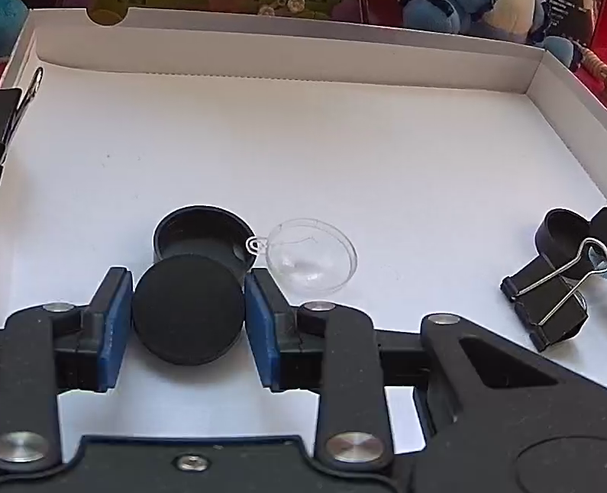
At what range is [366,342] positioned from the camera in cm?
9.6

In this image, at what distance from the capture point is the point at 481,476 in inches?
2.40

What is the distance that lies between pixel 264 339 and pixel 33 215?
0.113 m

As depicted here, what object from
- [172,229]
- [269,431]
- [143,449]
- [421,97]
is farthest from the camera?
[421,97]

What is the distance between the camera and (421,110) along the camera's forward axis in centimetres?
29.4

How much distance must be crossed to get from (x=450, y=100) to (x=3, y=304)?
252 mm

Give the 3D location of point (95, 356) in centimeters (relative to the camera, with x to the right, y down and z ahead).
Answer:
(-3.7, 2.1, 9.9)

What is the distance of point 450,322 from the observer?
0.105m

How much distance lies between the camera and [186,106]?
252mm

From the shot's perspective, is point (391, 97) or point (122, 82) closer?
point (122, 82)

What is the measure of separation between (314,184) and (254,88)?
0.233 feet

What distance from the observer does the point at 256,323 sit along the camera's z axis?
0.413 feet

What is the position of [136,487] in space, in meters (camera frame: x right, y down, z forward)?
(-0.017, 0.027, 0.057)

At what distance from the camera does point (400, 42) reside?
293mm

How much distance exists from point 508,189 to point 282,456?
0.229 meters

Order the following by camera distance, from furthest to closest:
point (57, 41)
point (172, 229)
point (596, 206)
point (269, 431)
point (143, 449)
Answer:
point (596, 206) > point (57, 41) > point (172, 229) > point (269, 431) > point (143, 449)

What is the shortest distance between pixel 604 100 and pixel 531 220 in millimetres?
200

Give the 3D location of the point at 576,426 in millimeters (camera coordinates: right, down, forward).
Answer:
(38, 25, 68)

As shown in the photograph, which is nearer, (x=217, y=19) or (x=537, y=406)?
(x=537, y=406)

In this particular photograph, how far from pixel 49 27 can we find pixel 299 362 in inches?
8.50

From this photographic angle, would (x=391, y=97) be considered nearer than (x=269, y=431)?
No

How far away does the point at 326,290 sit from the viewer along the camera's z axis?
196 mm

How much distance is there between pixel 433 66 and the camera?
1.006 feet
